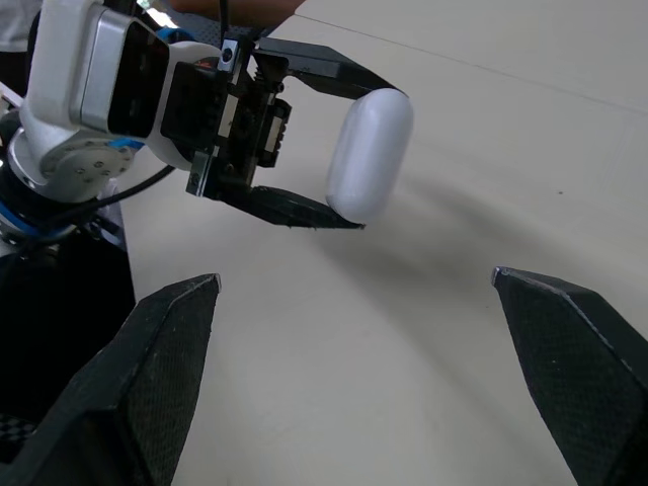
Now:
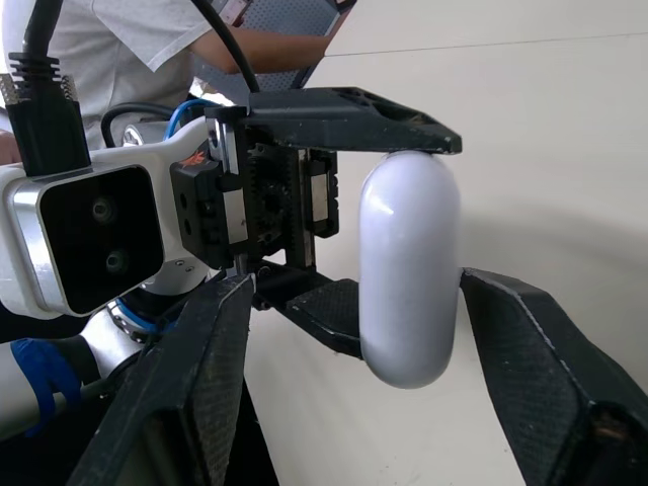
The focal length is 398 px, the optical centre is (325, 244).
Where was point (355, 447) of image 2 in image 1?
[235, 391]
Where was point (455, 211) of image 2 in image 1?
moved
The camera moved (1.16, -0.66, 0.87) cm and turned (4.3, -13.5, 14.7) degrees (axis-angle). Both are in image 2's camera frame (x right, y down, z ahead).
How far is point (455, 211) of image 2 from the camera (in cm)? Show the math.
In image 1: it moved, so can't triangulate
Depth by eye ≈ 7.8 cm
